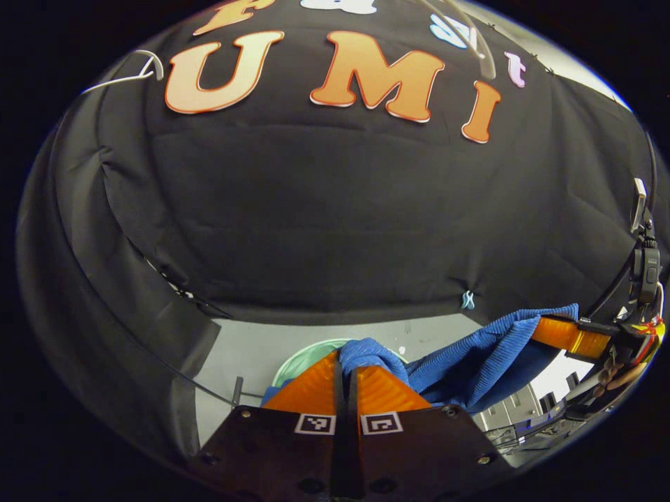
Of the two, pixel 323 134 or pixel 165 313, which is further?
pixel 165 313

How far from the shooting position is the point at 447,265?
37.53 inches

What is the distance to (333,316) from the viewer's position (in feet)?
3.39

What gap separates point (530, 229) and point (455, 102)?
2.290 feet

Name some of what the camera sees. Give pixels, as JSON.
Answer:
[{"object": "blue ribbed garment", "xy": [481, 358]}]

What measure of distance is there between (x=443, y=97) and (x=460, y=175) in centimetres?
31.9

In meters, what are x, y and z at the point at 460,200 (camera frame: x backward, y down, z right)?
(-0.721, -0.218, 0.468)

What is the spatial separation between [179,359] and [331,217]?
0.91 metres

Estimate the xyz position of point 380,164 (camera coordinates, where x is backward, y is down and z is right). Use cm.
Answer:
(-60.7, -29.4, 13.2)

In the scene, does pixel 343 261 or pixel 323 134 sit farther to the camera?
pixel 343 261

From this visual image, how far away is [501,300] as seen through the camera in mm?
1005

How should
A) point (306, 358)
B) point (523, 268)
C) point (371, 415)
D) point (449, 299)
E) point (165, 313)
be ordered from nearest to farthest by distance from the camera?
point (371, 415) → point (306, 358) → point (165, 313) → point (523, 268) → point (449, 299)

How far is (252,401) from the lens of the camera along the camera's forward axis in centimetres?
63.0

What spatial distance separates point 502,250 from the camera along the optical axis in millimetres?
846

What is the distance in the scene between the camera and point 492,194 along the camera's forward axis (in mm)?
681

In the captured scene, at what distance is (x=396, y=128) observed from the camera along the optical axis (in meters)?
0.54

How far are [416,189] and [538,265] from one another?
0.86m

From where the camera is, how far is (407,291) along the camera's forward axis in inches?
40.31
